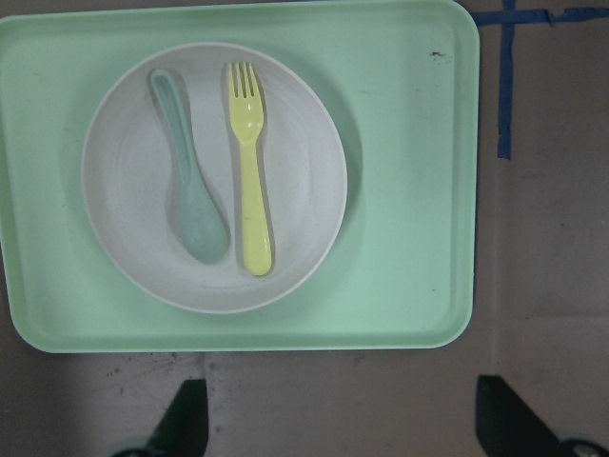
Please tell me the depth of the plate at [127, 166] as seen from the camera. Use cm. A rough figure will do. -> 34
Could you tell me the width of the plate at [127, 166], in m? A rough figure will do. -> 0.20
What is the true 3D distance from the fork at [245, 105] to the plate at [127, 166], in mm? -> 105
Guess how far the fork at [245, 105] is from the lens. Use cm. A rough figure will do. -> 33
